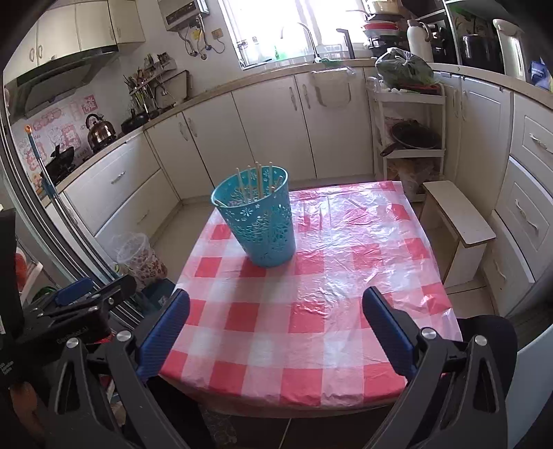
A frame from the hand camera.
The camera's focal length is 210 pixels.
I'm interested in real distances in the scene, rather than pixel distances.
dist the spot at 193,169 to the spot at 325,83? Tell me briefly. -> approx 1053 mm
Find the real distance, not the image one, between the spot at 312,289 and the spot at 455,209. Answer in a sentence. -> I'd say 663 mm.
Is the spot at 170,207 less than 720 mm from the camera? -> no
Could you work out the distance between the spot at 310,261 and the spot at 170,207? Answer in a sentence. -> My estimate is 1466 mm.
